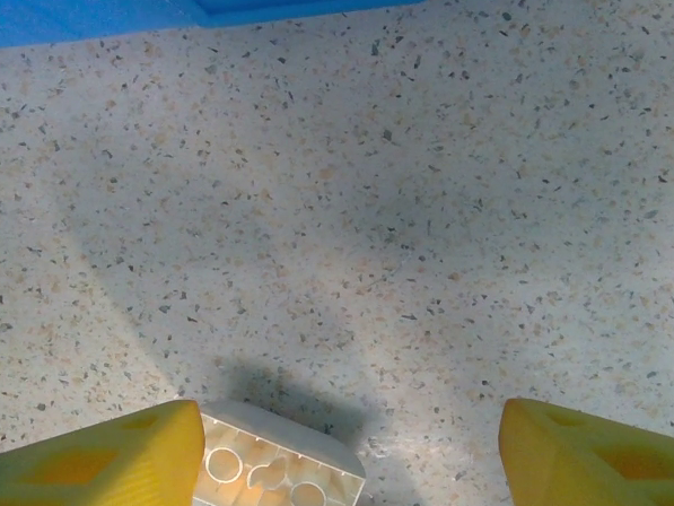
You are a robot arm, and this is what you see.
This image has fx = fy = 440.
How do the spot at pixel (x=8, y=457) and the spot at pixel (x=469, y=238) compare, which is closer to the camera?
Answer:
I'd say the spot at pixel (x=8, y=457).
So how far is the spot at pixel (x=8, y=457) from the upturned cream brick at (x=280, y=480)? [centimetres]
Answer:
Roughly 10.6 cm.
Quick one: depth of the upturned cream brick at (x=280, y=480)? [centimetres]
Answer:
Depth: 15.6 cm.
